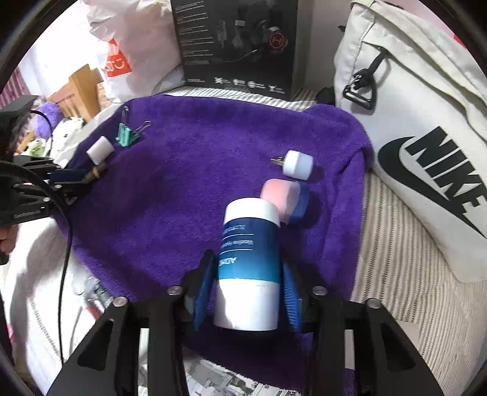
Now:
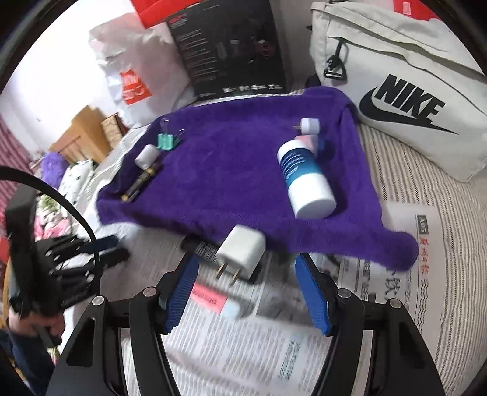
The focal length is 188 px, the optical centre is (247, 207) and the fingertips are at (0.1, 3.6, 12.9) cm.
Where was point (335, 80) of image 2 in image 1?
[356, 105]
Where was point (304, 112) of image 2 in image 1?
[297, 139]
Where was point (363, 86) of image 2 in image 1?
[394, 127]
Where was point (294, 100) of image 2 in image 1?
[289, 118]
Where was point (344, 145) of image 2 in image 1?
[334, 217]
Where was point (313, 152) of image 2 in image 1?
[282, 219]
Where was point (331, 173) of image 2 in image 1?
[300, 251]
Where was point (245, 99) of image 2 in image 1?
[226, 100]
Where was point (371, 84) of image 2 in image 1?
[407, 130]
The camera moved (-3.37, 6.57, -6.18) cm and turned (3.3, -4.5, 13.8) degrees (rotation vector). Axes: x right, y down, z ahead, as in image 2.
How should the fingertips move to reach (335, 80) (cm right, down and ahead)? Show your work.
Same point in image 1: (356, 105)
Lens distortion: too large to triangulate
Estimated depth ≈ 19.9 cm
Right of the camera ≈ 12.4 cm
Down from the camera ≈ -17.9 cm
Offset = (right, down, depth) - fingertips = (12.4, -17.9, 19.9) - (0.1, 3.6, 12.9) = (12.3, -21.5, 7.0) cm
Between the fingers? no
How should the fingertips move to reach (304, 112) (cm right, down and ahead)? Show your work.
Same point in image 1: (297, 139)
Lens distortion: too large to triangulate
Estimated depth ≈ 23.5 cm
Right of the camera ≈ 8.1 cm
Down from the camera ≈ -13.5 cm
Offset = (right, down, depth) - fingertips = (8.1, -13.5, 23.5) - (0.1, 3.6, 12.9) = (8.0, -17.1, 10.6) cm
Between the fingers? no
